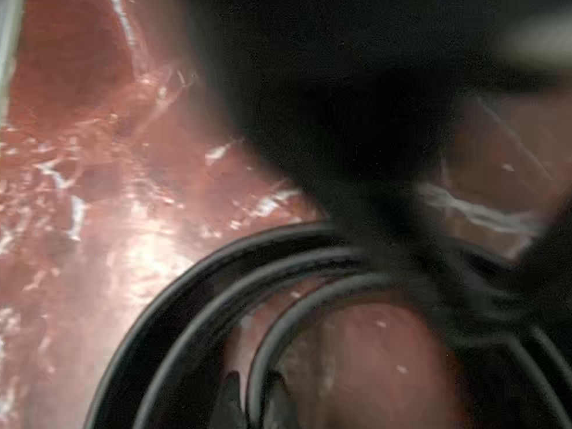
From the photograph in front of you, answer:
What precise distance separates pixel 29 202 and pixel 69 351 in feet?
0.172

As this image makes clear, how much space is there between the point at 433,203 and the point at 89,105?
130 millimetres

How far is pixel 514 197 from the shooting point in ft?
0.430

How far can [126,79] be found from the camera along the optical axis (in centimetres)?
14.7

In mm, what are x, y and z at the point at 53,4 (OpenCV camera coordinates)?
(-105, -88, 158)

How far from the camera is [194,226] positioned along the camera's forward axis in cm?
13.1

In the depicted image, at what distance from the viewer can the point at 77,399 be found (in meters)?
0.118

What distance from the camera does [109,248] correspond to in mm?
129

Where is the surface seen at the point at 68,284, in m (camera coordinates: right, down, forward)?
(-0.073, 0.021, 0.126)

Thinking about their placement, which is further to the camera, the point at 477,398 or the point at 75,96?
the point at 75,96

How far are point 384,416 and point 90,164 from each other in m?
0.122

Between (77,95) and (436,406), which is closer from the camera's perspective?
(436,406)

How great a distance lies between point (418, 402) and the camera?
117mm

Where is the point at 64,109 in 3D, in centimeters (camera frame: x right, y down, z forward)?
(-8.8, -3.9, 14.4)

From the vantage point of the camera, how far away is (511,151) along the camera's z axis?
13.5cm

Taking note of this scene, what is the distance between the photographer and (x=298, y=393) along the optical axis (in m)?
0.118

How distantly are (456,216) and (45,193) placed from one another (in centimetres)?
14.2

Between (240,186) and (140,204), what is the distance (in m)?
0.035

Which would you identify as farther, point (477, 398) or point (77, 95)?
point (77, 95)

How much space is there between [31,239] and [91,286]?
2.9cm

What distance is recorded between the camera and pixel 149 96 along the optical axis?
0.474 ft
